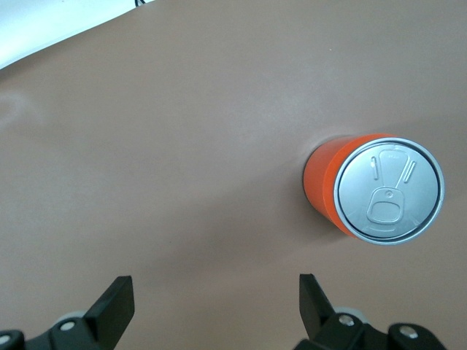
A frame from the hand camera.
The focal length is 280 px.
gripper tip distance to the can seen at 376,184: 36 cm.
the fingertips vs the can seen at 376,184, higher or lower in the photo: Lower.
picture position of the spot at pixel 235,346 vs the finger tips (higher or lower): Lower.
